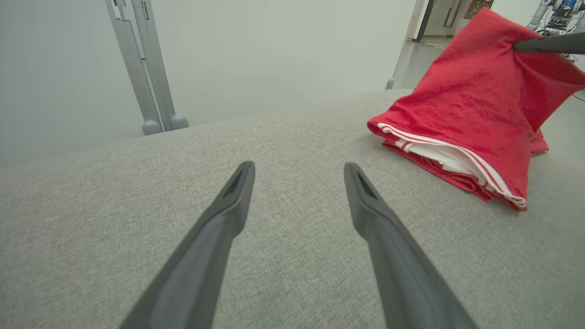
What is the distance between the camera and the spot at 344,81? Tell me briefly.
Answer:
Estimated at 0.903 metres.
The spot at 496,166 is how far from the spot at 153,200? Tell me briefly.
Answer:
Just about 0.340 metres.
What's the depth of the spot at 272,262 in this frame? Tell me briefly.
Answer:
I'd say 0.156 metres.
